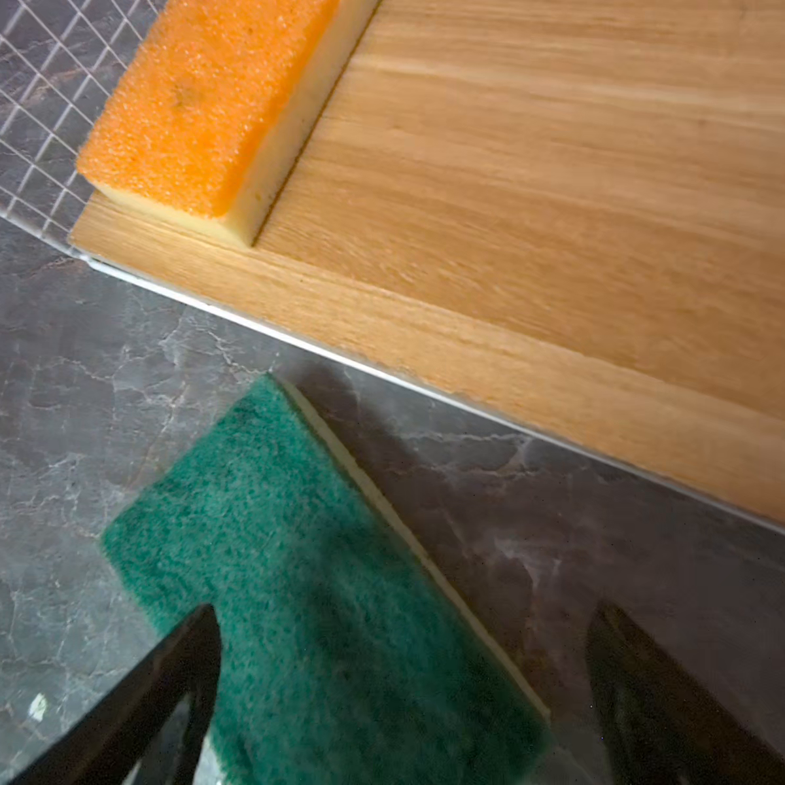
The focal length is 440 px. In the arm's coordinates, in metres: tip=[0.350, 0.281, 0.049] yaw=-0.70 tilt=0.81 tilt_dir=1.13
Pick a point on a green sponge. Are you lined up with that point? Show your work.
Green sponge: pixel (371, 688)
Spot straight below the gripper: (408, 621)
Offset right in the image ≈ -0.009 m
Offset up in the image ≈ -0.014 m
Image right, in the arm's axes = (cos(yaw), sin(yaw)) = (cos(-0.70), sin(-0.70)) = (0.765, -0.644)
Image up, in the arm's axes = (-sin(yaw), cos(yaw)) = (0.644, 0.765)
Move = offset right × image right + offset up × image up = -0.009 × (0.765, -0.644) + (-0.014) × (0.644, 0.765) = (-0.016, -0.005) m
New position = tip + move = (0.350, 0.281) + (-0.016, -0.005) = (0.334, 0.276) m
Length of the move = √((-0.016)² + (-0.005)²) = 0.017 m
Lined up (within 0.02 m)? 0.017 < 0.02, so yes
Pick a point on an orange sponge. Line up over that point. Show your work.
Orange sponge: pixel (214, 107)
Spot straight below the gripper: (408, 621)
Offset right in the image ≈ -0.061 m
Offset up in the image ≈ 0.149 m
Image right, in the arm's axes = (cos(yaw), sin(yaw)) = (cos(-0.70), sin(-0.70)) = (0.765, -0.644)
Image up, in the arm's axes = (-sin(yaw), cos(yaw)) = (0.644, 0.765)
Move = offset right × image right + offset up × image up = -0.061 × (0.765, -0.644) + 0.149 × (0.644, 0.765) = (0.049, 0.153) m
New position = tip + move = (0.350, 0.281) + (0.049, 0.153) = (0.399, 0.434) m
Length of the move = √(0.049² + 0.153²) = 0.161 m
Lined up to begin with (within 0.02 m)? 0.161 ≥ 0.02, so no
